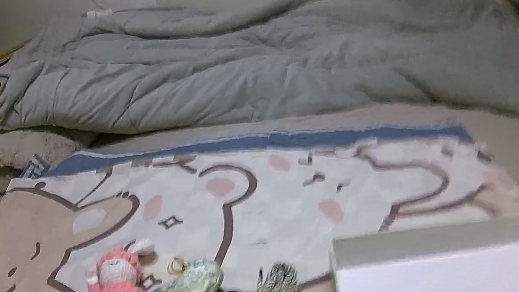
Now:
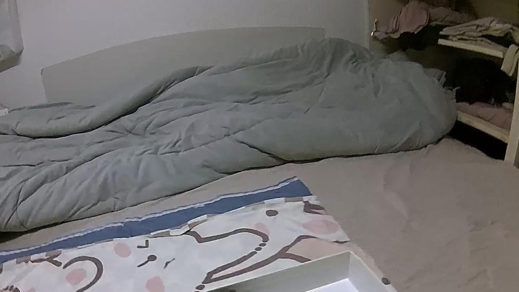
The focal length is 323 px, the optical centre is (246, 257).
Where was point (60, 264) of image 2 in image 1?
[195, 172]
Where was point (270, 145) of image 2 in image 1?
[427, 81]
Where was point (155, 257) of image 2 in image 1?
[323, 178]
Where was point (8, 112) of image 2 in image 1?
[112, 13]
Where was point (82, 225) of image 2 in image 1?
[212, 131]
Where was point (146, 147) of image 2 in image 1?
[291, 58]
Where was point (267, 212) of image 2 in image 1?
[442, 151]
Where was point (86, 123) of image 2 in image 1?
[212, 28]
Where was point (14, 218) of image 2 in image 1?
[124, 118]
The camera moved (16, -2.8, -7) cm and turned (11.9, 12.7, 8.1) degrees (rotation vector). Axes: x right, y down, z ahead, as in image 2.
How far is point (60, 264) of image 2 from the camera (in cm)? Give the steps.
Same point in image 1: (195, 172)
Lens distortion: too large to triangulate
Depth by eye ~ 55.7 cm
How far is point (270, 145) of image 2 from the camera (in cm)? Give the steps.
Same point in image 1: (427, 81)
Lens distortion: too large to triangulate
Depth by eye ~ 80.1 cm
